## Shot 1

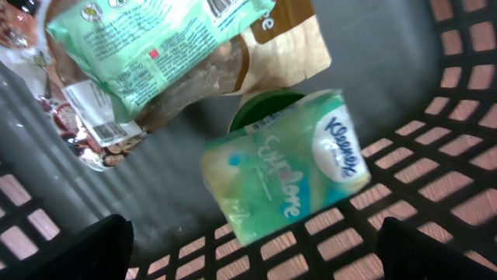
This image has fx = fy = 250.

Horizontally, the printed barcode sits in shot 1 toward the left.
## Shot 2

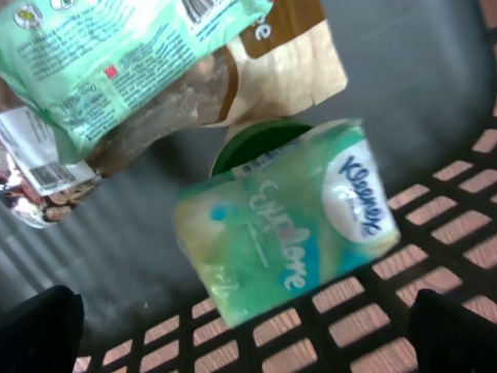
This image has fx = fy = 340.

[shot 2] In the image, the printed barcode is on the left.
